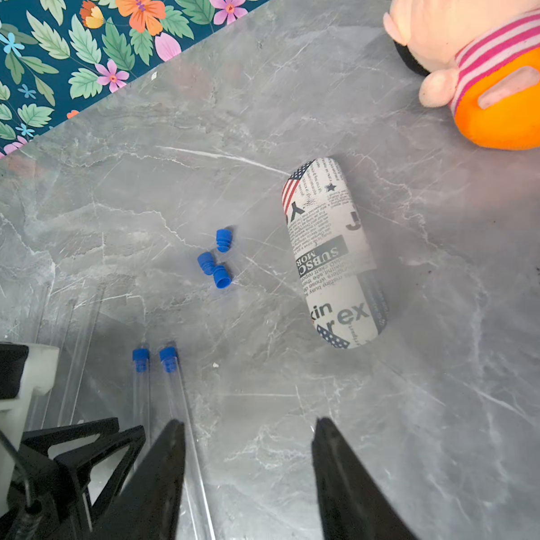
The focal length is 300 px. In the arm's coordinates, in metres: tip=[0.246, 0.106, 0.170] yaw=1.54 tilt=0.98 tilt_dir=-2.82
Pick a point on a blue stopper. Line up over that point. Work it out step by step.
Blue stopper: at (206, 259)
Going straight down, the gripper lands at: (338, 423)
Offset right in the image ~ -0.112 m
Offset up in the image ~ 0.141 m
Image right, in the arm's axes = (cos(yaw), sin(yaw)) = (cos(1.54), sin(1.54)) = (0.031, 1.000)
Image up, in the arm's axes = (-sin(yaw), cos(yaw)) = (-1.000, 0.031)
Move = offset right * image right + offset up * image up = -0.112 * (0.031, 1.000) + 0.141 * (-1.000, 0.031) = (-0.144, -0.108) m
Target = tip + move = (0.246, 0.106) + (-0.144, -0.108) = (0.102, -0.002) m
Length of the move = sqrt((-0.144)**2 + (-0.108)**2) = 0.180 m
Already lined up (within 0.02 m)? 0.180 >= 0.02, so no
